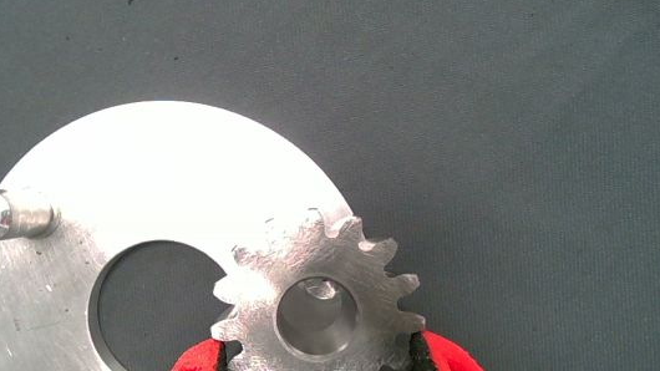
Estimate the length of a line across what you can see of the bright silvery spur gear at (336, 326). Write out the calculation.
Real span ≈ 3.7 cm
Edge pixels: (232, 271), (407, 364)
Apparent span = √((407 − 232)² + (364 − 271)²) = 198 px
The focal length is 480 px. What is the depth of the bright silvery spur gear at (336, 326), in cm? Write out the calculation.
Depth = focal length × real span ÷ apparent span = 480 × 3.7 ÷ 198 = 9.0 cm
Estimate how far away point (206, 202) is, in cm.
14.9
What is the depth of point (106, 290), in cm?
15.9
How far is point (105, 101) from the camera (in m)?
0.155
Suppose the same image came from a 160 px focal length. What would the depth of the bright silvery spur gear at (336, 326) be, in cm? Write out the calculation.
Depth = focal length × real span ÷ apparent span = 160 × 3.7 ÷ 198 = 3.0 cm
